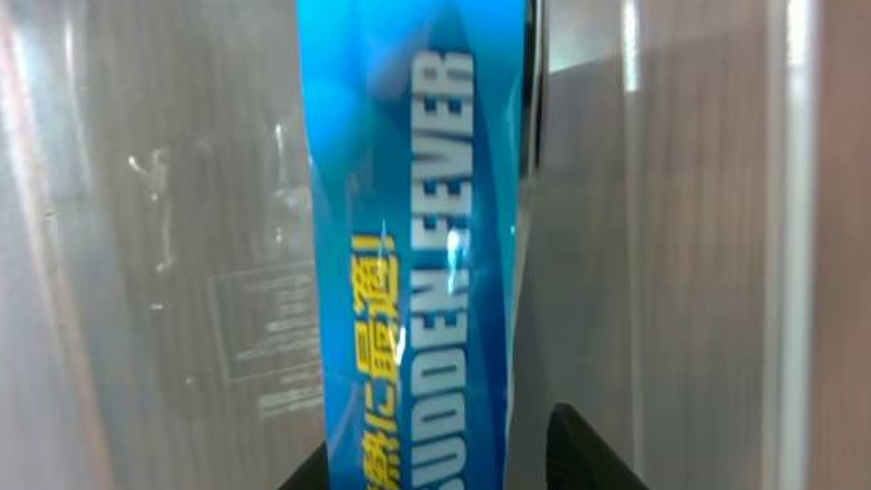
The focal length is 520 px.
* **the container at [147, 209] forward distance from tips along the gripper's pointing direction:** 2.0 in
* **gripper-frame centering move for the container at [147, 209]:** left 3.1 in, up 1.1 in
